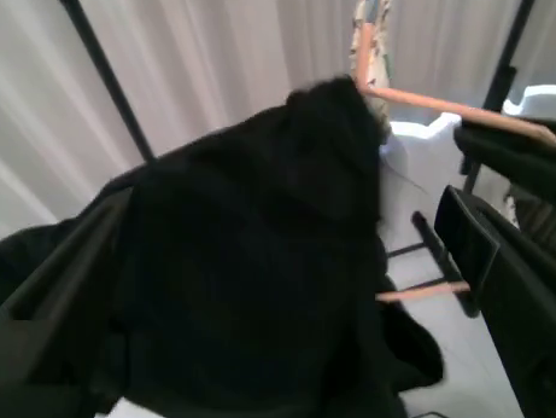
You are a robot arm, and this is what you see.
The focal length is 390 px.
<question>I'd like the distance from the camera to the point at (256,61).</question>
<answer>1.26 metres</answer>
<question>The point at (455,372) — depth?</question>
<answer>1.11 metres</answer>
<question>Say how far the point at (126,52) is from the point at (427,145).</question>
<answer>1.17 metres</answer>
